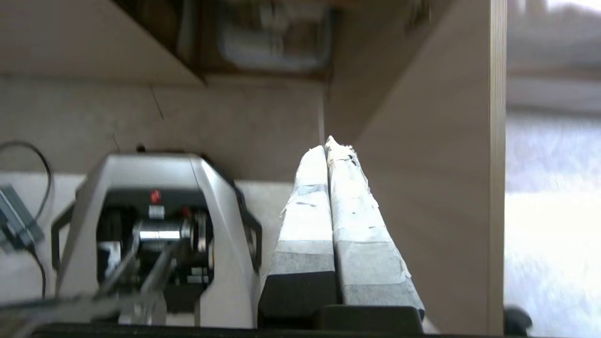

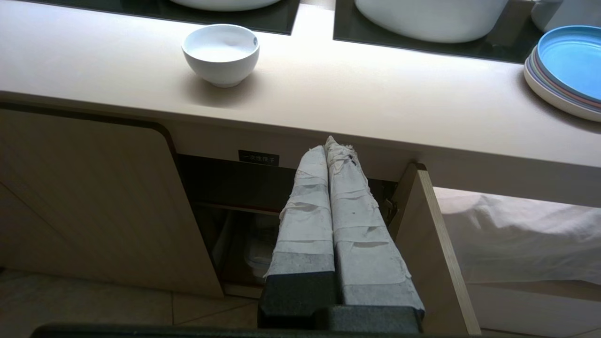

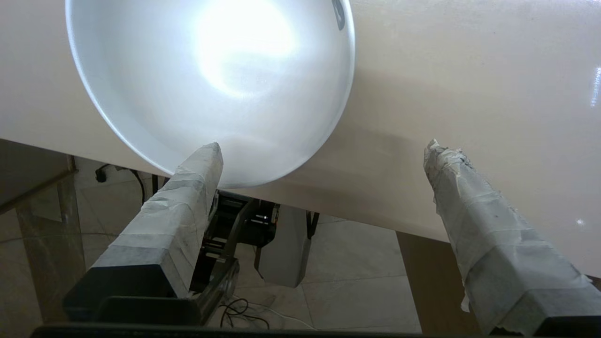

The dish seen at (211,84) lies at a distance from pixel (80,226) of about 178.3 centimetres.
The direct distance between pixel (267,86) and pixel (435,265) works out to 55.2 centimetres.
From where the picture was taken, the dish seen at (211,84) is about 17.2 centimetres away.
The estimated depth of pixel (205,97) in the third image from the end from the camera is 105.1 centimetres.
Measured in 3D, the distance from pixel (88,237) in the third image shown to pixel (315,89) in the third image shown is 184.6 centimetres.
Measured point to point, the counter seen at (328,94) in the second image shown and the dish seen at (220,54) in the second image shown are 19.1 centimetres apart.
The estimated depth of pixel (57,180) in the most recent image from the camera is 126.2 centimetres.
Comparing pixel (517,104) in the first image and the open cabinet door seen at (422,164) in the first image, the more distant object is pixel (517,104) in the first image.
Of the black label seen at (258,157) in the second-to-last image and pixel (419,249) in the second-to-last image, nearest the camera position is pixel (419,249) in the second-to-last image.
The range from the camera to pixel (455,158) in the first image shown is 30.9 centimetres.
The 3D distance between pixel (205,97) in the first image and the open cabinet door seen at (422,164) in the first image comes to 86.8 centimetres.
